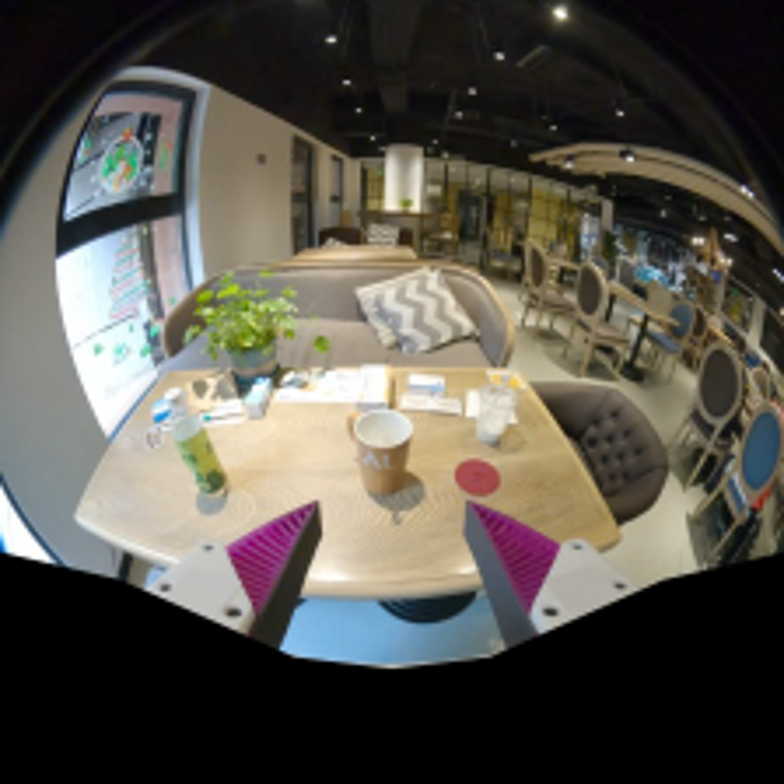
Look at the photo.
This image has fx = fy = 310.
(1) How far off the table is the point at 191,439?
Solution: 5.7 inches
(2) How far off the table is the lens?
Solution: 17.5 inches
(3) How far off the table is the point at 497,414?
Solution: 2.8 inches
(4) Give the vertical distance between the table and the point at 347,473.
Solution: 0.0 inches
